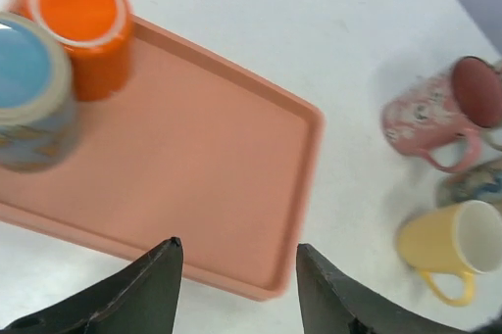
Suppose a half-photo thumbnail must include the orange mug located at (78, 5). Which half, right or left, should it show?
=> left
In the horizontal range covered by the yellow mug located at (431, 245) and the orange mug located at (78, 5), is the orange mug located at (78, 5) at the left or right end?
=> left
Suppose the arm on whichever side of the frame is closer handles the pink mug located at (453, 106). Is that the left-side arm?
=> no
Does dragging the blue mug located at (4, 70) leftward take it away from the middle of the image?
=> yes
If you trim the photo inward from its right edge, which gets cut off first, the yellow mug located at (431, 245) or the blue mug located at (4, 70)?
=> the yellow mug
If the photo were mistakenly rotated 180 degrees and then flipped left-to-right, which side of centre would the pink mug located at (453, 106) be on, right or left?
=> right
